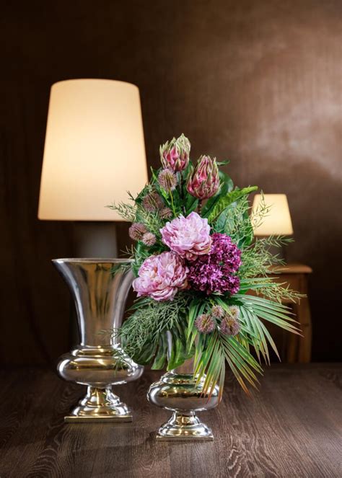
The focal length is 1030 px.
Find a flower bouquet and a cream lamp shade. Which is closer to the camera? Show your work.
Flower bouquet: pixel (200, 275), depth ≈ 209.1 cm
Cream lamp shade: pixel (91, 150), depth ≈ 315.8 cm
Comparison: 209.1 < 315.8
Answer: flower bouquet
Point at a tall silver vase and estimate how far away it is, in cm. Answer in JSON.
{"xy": [96, 345], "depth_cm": 236.5}
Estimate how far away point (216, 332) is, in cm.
211.0
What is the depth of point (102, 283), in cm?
234.4
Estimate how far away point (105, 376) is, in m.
2.343
